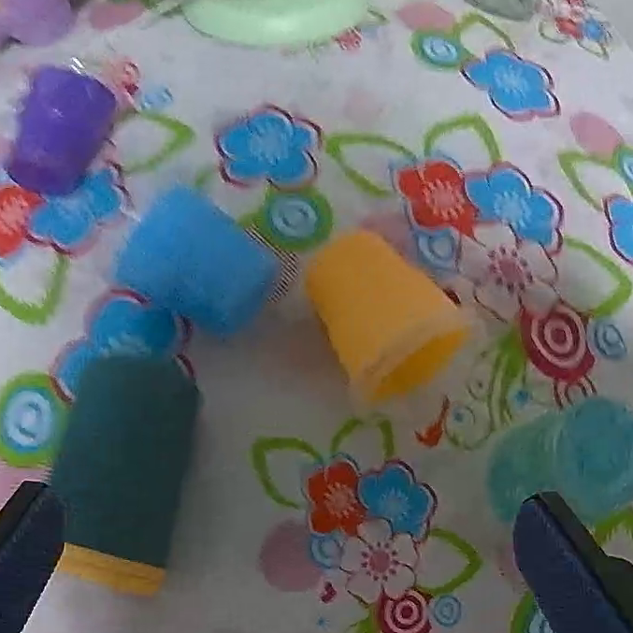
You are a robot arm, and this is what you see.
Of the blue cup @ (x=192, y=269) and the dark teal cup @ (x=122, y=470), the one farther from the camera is the blue cup.
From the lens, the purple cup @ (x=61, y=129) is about thirty-four centimetres away.
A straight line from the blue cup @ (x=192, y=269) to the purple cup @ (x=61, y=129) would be fifteen centimetres long.
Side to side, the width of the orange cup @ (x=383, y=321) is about six centimetres.
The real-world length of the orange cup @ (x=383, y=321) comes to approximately nine centimetres.
